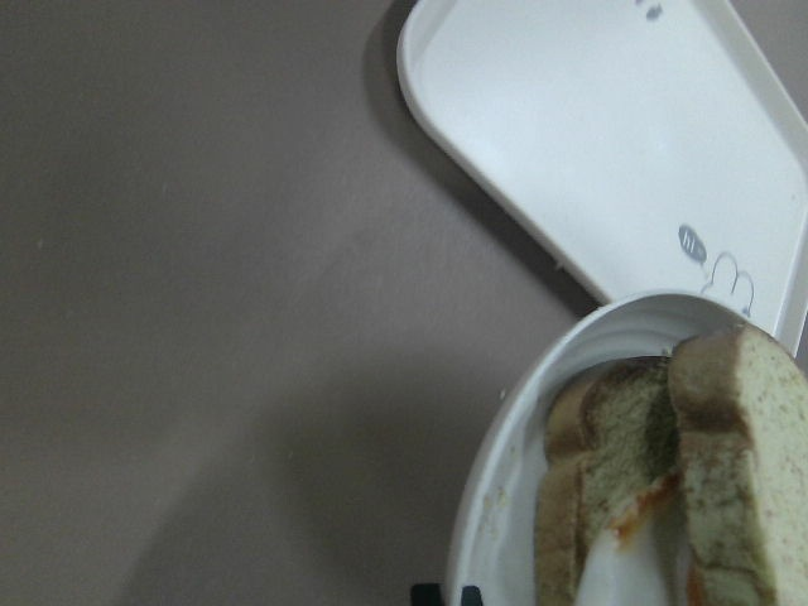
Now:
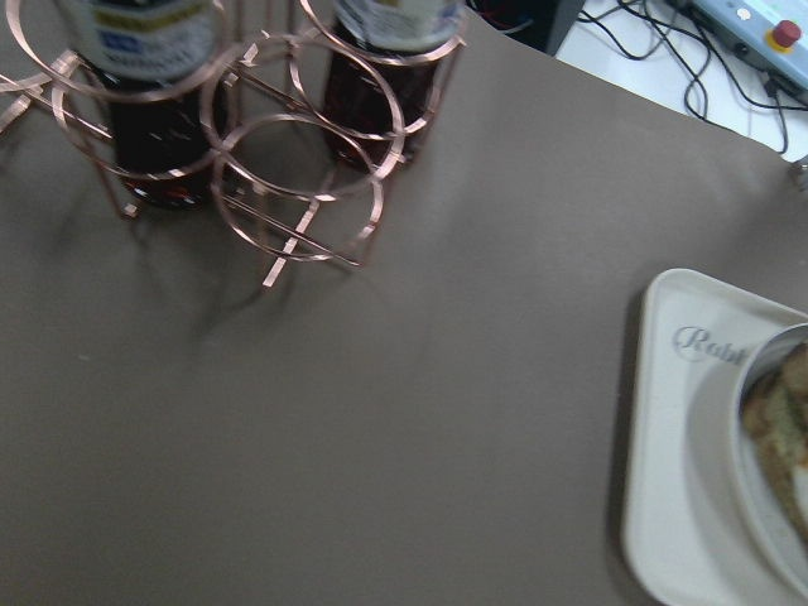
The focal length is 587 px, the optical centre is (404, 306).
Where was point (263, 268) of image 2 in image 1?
out of view
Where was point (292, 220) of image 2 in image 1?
out of view
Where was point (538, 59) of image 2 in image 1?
out of view
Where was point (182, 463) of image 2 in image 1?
out of view
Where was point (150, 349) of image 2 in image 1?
out of view
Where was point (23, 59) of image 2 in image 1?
out of view
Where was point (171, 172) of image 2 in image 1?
out of view
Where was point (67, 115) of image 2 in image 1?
out of view
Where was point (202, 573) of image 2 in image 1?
out of view
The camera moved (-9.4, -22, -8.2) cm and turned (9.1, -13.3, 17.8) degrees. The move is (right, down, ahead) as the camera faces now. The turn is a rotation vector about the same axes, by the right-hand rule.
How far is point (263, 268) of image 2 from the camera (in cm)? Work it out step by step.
In image 1: out of view, so can't triangulate
Depth ≈ 35.3 cm
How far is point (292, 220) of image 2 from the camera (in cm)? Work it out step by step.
In image 1: out of view, so can't triangulate
Depth ≈ 36.7 cm
